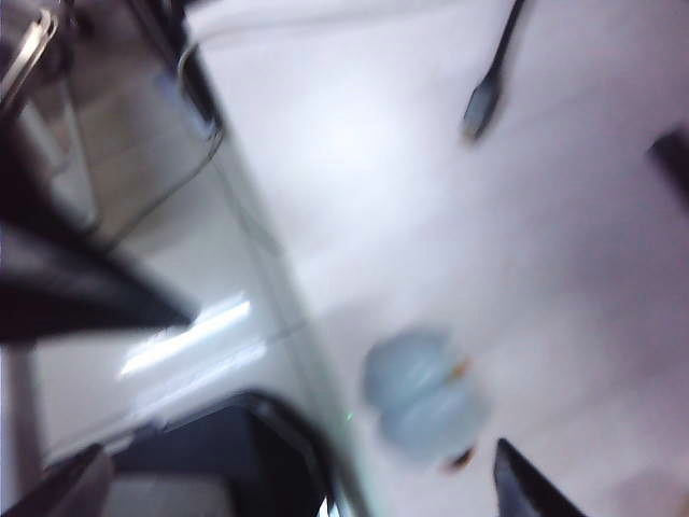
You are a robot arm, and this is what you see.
(1) Out of the spot at pixel (84, 172) and the doll @ (425, 397), which is closer in?
Solution: The doll @ (425, 397) is closer.
(2) What's the range from the camera to the spot at pixel (604, 148)?
Solution: Maybe 9.0 inches.
(3) Which sits further from the lens, the spot at pixel (630, 469) or the spot at pixel (116, 71)?
Solution: The spot at pixel (116, 71) sits farther back.
